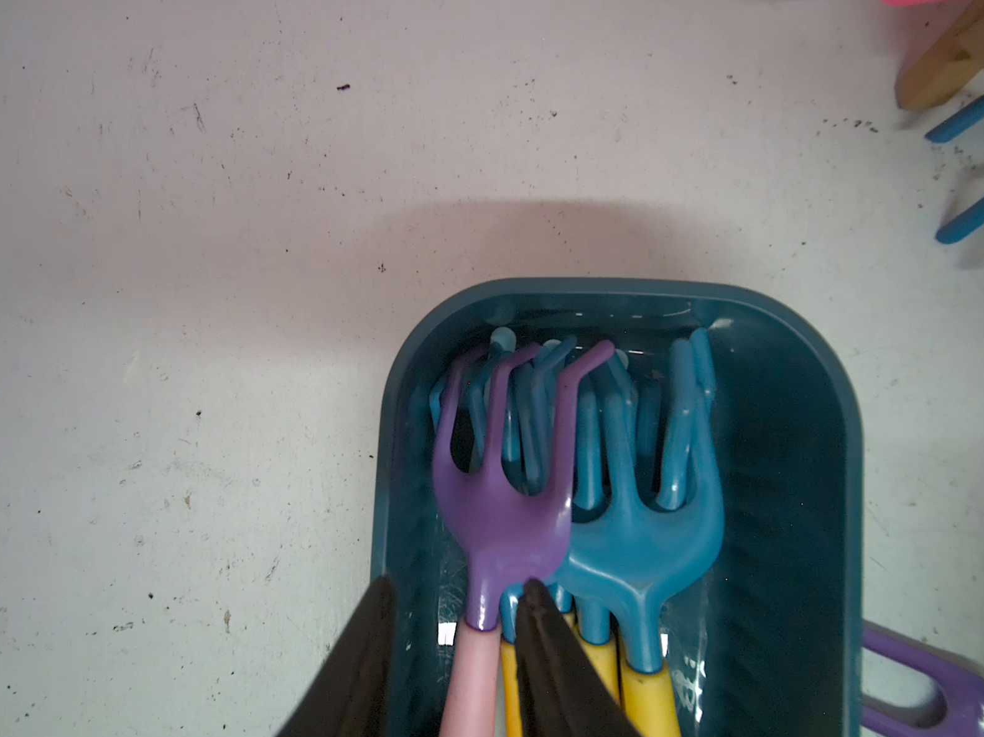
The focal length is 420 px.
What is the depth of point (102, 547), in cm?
22.9
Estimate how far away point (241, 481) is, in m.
0.22
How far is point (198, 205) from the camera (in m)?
0.23
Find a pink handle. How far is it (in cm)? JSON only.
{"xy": [469, 716], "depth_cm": 16.2}
